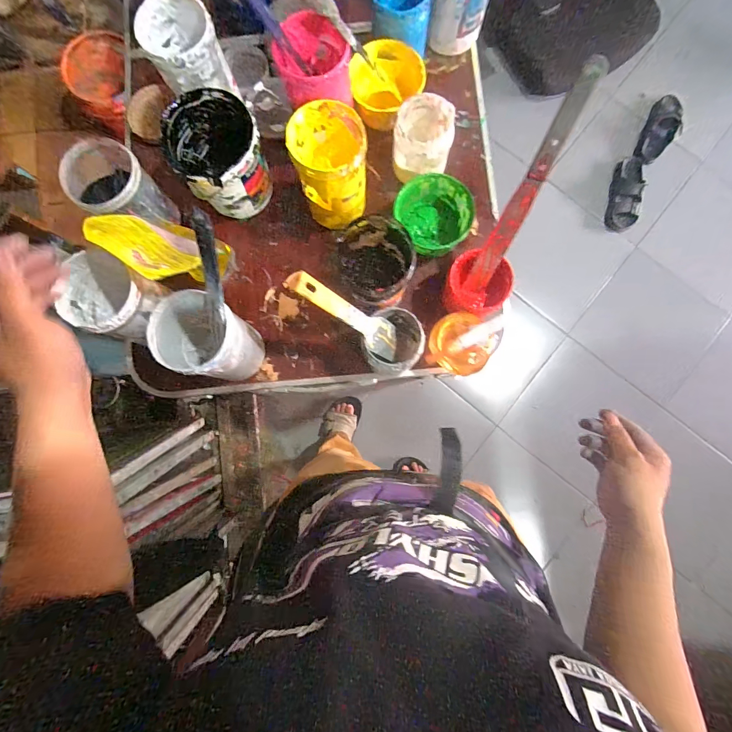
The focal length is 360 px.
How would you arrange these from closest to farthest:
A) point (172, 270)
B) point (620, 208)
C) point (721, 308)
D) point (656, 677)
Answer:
point (656, 677) < point (172, 270) < point (721, 308) < point (620, 208)

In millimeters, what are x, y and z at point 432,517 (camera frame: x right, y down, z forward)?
(53, 119, 286)

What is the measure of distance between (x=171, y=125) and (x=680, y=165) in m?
1.651

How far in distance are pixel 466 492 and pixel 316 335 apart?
31.4 cm

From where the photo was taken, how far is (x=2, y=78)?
1.124 meters

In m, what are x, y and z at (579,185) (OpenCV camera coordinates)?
(0.746, -0.632, 1.270)

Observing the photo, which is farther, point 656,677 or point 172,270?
point 172,270

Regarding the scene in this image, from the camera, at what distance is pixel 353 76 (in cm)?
56.6

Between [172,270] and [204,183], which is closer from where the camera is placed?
[172,270]

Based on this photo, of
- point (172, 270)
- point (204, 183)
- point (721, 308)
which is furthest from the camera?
point (721, 308)

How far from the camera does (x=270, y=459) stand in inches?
48.42

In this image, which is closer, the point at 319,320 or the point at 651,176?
the point at 319,320

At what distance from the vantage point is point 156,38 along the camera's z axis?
50.0 cm

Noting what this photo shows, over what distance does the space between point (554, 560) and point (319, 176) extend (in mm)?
1284

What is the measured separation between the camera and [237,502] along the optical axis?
108.6cm

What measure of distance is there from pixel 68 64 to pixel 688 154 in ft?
6.549

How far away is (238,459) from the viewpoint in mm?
1107

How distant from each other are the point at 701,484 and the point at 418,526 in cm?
119.2

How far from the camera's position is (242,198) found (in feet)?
1.776

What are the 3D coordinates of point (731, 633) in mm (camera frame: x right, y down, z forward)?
(1026, 750, 1017)

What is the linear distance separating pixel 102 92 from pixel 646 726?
1.667 meters

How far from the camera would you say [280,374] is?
22.24 inches

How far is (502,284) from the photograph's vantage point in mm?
509
